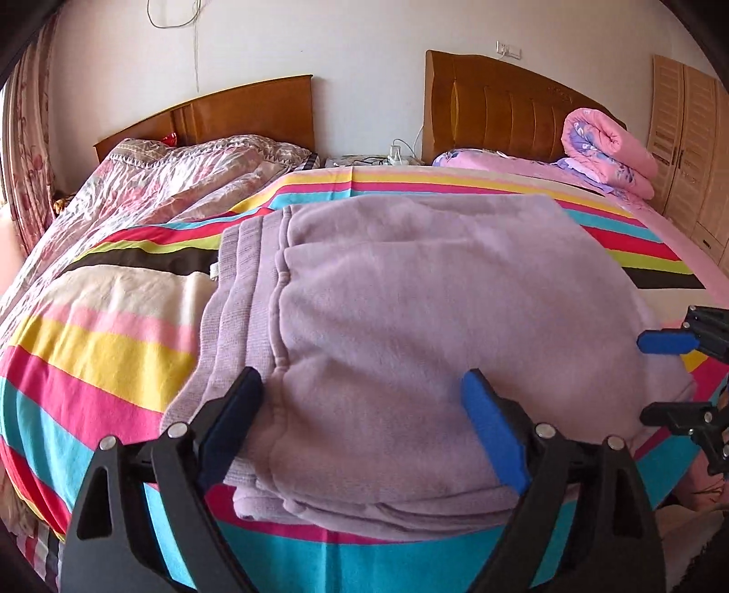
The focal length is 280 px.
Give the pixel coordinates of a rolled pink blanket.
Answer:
[606,151]

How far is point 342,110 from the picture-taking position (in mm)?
1254

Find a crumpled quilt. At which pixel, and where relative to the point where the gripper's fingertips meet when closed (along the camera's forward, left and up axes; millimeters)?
[173,183], offset (821, 836, 551)

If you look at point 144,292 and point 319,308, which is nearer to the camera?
point 319,308

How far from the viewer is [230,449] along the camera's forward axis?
0.075 metres

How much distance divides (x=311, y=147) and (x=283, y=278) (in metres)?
1.467

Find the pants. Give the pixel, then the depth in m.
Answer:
(410,329), 0.124 m

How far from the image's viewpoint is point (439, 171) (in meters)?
0.465

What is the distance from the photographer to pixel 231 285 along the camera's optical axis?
159 millimetres

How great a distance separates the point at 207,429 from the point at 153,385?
103mm

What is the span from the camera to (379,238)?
173 millimetres

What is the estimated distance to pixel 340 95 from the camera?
119.6 cm

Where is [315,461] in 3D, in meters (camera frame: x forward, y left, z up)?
(0.085, 0.017, -0.056)

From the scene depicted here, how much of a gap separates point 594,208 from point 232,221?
25.82 inches

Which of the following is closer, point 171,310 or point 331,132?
point 171,310

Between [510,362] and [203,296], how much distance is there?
0.210 m

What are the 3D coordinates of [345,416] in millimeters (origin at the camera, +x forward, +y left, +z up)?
(99, 7, -43)

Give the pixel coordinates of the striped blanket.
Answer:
[105, 347]

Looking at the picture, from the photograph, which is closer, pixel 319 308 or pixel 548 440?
pixel 548 440

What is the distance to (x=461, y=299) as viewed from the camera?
133 mm

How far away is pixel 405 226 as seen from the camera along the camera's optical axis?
18.5cm
